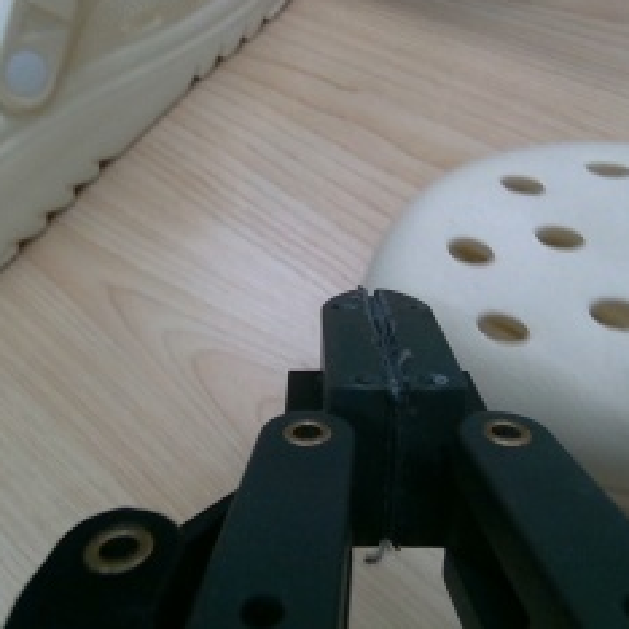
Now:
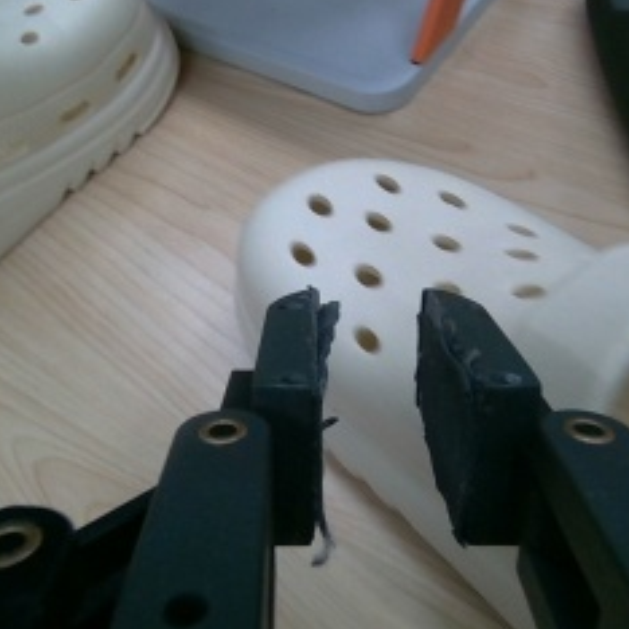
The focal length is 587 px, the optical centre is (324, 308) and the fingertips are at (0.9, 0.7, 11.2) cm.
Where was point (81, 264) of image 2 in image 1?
[218, 152]
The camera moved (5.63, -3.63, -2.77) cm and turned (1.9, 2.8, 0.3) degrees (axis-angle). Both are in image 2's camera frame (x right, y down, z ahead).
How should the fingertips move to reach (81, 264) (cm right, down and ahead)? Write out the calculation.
In image 1: (218, 152)
Lens distortion: small
Corrected for the turn = (218, 152) rotated by (-1.9, -2.8, -0.3) degrees = (188, 172)
Disparity in x = 188 - 81 = 107 px
Pixels from centre = 188 - 324 = -136 px
Depth = (focal length × move right - pixels from centre × move ahead) / disparity = (587 × 5.63 - (-136) × (-2.77)) / 107 = (3304.81 - 376.72) / 107 = 2928.09 / 107 = 27.4 cm
Right of the camera = (x - centre x) × depth / focal length = (81 - 324) × 27.4 / 587 = -11.3 cm
Down from the camera = (y - centre y) × depth / focal length = (264 - 308) × 27.4 / 587 = -2.1 cm
Offset = (right, down, depth) - fingertips = (-11.3, -2.1, 27.4) - (0.9, 0.7, 11.2) = (-12.2, -2.8, 16.2) cm
Between the fingers? no
